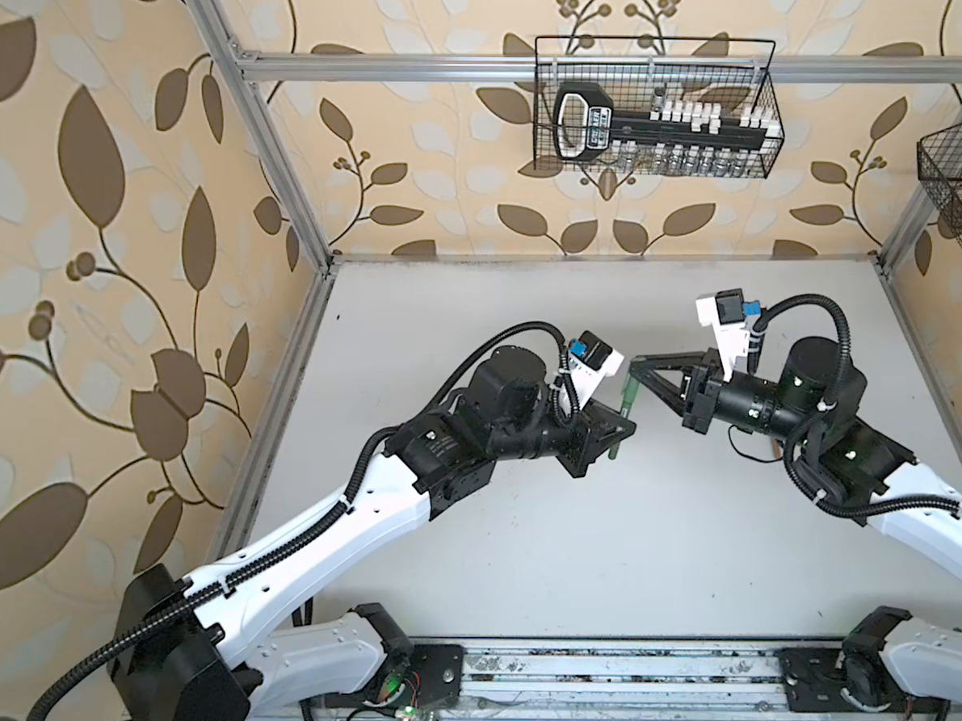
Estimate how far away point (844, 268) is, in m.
1.207
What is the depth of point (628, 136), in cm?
86.1
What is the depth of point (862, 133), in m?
1.041
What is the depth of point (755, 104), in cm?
96.4
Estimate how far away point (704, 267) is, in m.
1.211
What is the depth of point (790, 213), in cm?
117.3
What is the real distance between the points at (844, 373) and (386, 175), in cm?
88.7
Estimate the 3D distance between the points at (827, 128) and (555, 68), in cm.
48.7
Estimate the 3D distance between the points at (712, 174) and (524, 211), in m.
0.402
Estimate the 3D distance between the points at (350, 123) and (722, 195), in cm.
69.0
